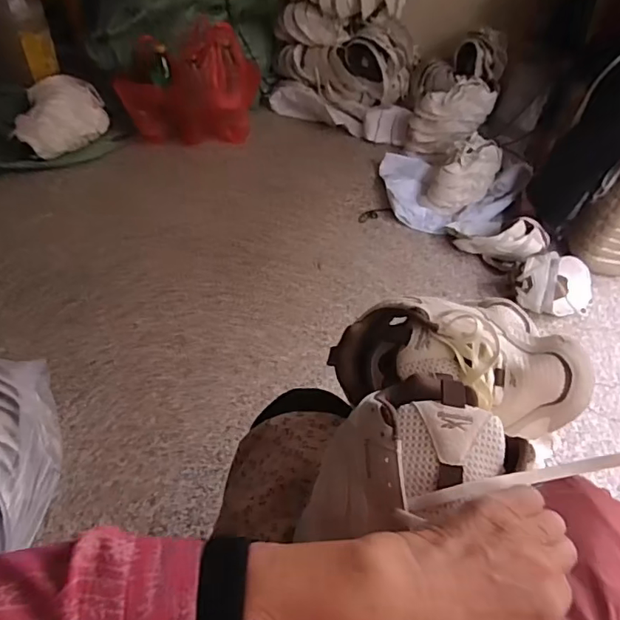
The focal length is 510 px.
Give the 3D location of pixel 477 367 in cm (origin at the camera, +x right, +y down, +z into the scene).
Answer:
(13.6, 4.9, 41.0)

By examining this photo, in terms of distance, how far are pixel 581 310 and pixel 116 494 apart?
1177 millimetres

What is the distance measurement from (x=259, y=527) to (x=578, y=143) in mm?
1435

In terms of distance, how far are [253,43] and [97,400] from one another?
138.6cm

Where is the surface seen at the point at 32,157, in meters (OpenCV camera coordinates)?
(-0.769, -0.406, 1.498)

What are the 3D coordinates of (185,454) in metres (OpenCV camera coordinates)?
(-0.238, 0.280, 0.943)

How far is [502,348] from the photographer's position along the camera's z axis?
44.4 centimetres

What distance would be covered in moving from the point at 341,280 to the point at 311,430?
88.0cm

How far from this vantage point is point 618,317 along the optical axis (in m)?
1.330

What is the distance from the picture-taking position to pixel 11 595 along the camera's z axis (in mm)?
197

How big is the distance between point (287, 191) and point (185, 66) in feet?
1.500

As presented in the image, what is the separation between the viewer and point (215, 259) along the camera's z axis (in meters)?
1.324

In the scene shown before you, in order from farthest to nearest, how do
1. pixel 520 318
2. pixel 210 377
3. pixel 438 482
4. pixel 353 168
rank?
pixel 353 168 > pixel 210 377 > pixel 520 318 > pixel 438 482

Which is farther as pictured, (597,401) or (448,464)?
(597,401)

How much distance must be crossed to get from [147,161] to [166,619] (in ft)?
5.162

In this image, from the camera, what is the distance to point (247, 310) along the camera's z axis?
1.200 metres

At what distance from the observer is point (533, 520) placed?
0.861 feet

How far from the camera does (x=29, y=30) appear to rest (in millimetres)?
1620

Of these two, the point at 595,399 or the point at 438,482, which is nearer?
the point at 438,482

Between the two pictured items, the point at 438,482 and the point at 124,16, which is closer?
the point at 438,482

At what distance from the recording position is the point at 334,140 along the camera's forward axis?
180.6 centimetres

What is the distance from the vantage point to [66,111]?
1.508 m

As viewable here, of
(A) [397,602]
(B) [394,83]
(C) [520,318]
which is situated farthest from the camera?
(B) [394,83]
